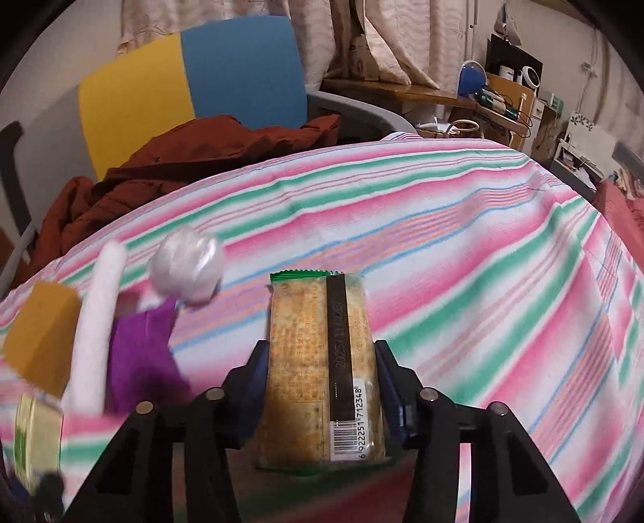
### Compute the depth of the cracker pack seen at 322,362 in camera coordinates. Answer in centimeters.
Estimated at 10.3 centimetres.

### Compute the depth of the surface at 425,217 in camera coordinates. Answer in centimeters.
Estimated at 18.8 centimetres.

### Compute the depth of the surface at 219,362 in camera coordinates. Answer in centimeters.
Estimated at 12.0 centimetres.

